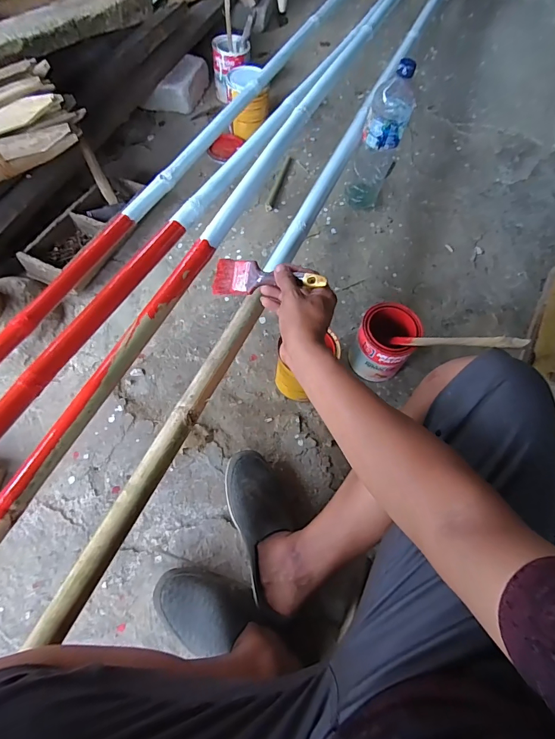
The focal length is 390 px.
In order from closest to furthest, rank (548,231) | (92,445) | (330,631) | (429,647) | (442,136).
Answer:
(429,647) → (330,631) → (92,445) → (548,231) → (442,136)

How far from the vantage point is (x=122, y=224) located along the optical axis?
686 mm

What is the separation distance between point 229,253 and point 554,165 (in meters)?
0.929

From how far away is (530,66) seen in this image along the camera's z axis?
122.1 cm

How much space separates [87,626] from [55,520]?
0.175 m

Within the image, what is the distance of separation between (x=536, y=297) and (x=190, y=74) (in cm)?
104.0

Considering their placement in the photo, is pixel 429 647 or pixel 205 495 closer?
pixel 429 647

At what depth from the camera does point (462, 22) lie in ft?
4.248

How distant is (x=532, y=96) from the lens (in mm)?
1165

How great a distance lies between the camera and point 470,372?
453 mm

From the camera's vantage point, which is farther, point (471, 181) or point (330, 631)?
point (471, 181)

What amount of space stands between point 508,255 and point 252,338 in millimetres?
653

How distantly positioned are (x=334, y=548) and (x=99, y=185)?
860 mm

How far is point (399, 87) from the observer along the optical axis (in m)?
0.729

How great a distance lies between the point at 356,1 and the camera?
1276 mm

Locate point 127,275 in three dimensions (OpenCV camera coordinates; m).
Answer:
(-0.241, -0.151, 0.617)

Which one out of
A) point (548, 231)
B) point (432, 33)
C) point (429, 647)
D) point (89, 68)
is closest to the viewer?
point (429, 647)

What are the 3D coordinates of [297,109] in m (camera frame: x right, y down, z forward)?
(0.039, -0.513, 0.761)

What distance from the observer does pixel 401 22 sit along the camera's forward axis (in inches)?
50.65

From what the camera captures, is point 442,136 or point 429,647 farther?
point 442,136

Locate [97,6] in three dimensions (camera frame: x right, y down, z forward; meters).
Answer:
(-0.356, -0.721, 0.764)

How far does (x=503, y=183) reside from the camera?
1021 millimetres

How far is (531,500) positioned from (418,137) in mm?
1047
